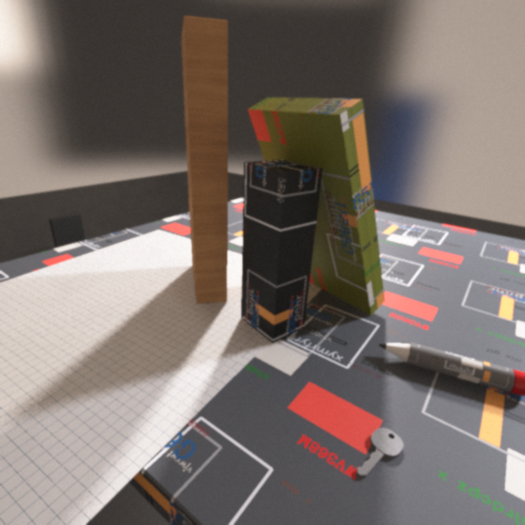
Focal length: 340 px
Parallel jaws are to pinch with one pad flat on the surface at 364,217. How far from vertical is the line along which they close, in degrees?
90 deg
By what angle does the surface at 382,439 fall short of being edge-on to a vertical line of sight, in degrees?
90 deg
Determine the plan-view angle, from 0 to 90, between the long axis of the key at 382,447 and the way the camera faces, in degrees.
46 deg
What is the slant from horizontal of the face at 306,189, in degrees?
90 deg
